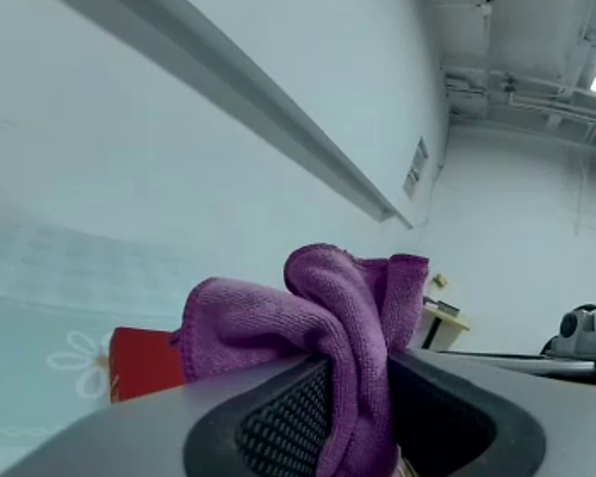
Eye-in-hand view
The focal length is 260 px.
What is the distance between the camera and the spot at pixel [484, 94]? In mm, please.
about 1955 mm

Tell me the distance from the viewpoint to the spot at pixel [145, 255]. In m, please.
about 0.798 m

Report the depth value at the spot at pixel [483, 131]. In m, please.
about 2.407 m

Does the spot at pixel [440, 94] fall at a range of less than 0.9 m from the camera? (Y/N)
N

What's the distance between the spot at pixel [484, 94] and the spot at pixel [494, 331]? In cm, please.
about 248.8 cm

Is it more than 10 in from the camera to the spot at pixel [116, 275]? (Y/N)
Y

